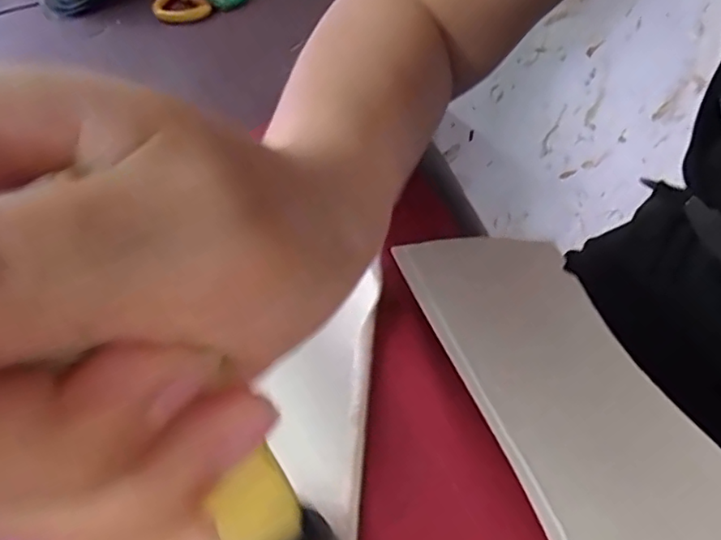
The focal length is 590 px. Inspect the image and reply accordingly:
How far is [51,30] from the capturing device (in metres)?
0.612

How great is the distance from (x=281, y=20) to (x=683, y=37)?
42.3 centimetres

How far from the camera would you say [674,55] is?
60.0 cm

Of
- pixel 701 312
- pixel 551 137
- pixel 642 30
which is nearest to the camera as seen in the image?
pixel 701 312

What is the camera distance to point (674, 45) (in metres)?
0.592

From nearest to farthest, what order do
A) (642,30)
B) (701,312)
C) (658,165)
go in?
(701,312) → (642,30) → (658,165)

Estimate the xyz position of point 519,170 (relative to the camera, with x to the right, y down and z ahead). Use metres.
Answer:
(0.177, -0.111, 0.650)

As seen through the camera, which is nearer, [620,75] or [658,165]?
[620,75]

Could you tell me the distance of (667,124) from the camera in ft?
2.147

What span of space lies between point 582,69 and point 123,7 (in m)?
0.489

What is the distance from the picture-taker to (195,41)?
23.31 inches

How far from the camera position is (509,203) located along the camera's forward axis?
684mm

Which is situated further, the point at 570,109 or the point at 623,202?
the point at 623,202

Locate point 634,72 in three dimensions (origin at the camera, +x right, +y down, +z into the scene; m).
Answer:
(0.284, -0.205, 0.601)

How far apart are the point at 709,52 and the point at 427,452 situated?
610 millimetres

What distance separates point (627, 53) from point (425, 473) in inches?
21.29

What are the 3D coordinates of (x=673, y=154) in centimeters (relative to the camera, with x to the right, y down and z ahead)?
(36.6, -13.6, 68.3)

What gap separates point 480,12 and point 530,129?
372mm

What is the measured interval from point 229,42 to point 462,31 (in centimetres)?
41.3

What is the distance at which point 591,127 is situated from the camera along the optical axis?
2.083ft

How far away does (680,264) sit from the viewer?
1.143ft

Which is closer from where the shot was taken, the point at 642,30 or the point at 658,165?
the point at 642,30

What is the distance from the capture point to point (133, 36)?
586 millimetres
